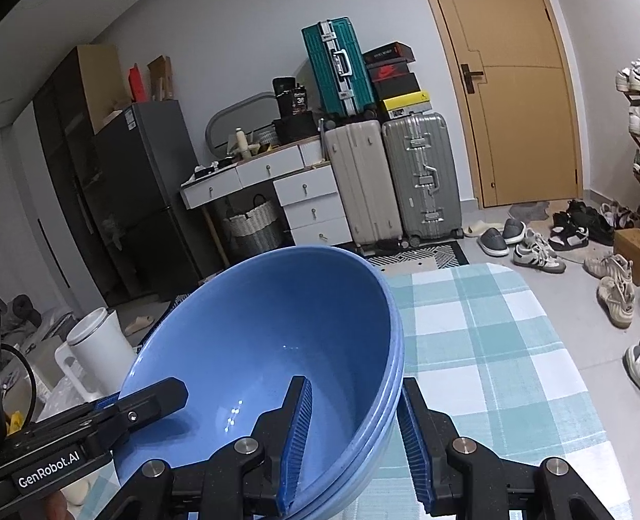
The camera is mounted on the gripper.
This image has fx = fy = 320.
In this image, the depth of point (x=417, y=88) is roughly 1.732 m.
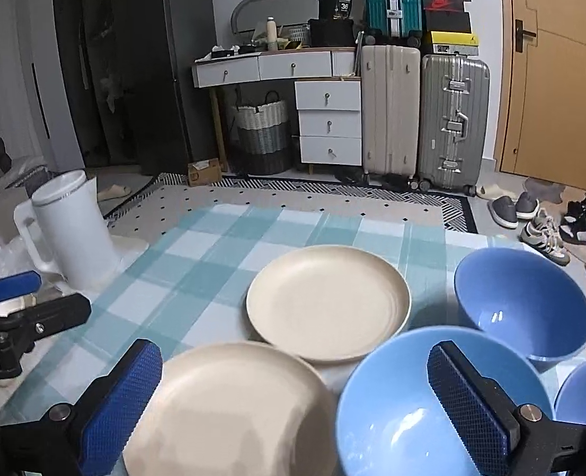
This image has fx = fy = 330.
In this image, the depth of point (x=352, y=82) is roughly 1.674 m.
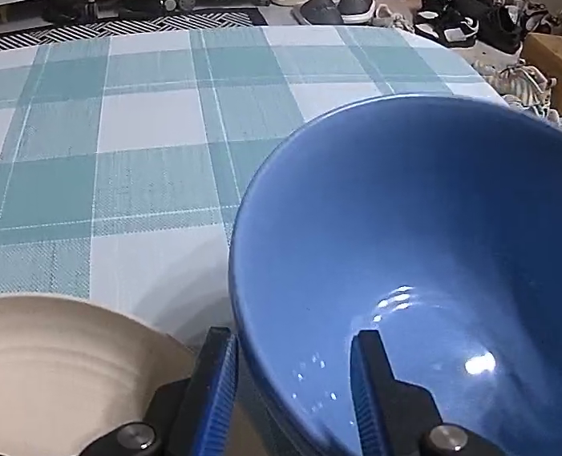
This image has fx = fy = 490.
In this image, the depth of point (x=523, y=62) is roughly 1.605 m.
